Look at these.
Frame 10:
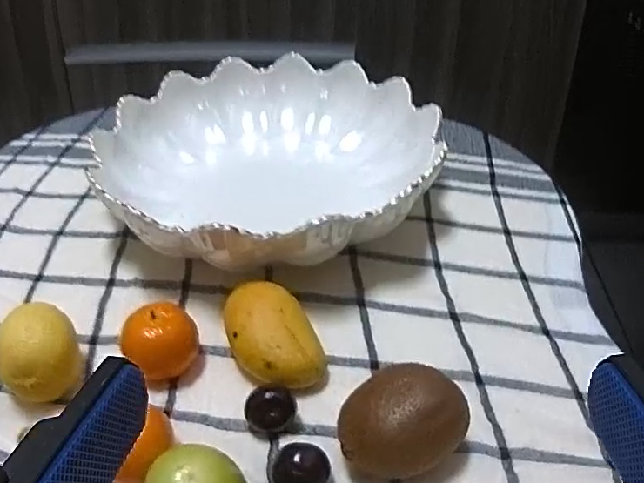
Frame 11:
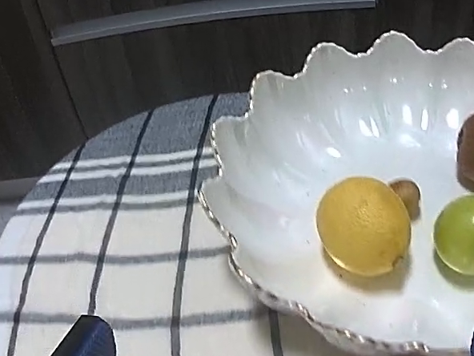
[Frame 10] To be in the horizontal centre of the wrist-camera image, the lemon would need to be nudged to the right.
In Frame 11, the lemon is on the right.
